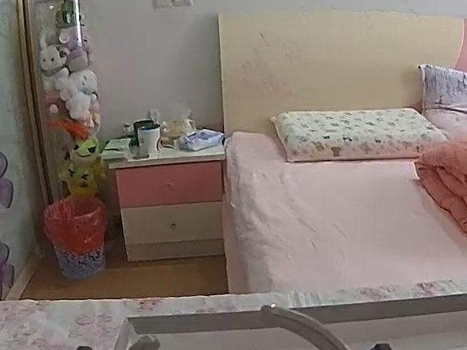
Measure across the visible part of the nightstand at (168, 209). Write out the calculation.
Actual span ≈ 46.4 cm
Opposite edges: (165, 148), (171, 257)
Apparent span = √((171 − 165)² + (257 − 148)²) = 109 px
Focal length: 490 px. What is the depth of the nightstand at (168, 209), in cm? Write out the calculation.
Distance from the camera = focal length × actual span ÷ apparent span = 490 × 46.4 ÷ 109 = 208.6 cm
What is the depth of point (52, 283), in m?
1.944
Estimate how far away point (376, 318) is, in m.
0.348
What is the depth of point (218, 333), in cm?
34.4
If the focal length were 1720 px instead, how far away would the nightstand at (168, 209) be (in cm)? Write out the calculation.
Distance from the camera = focal length × actual span ÷ apparent span = 1720 × 46.4 ÷ 109 = 732.2 cm
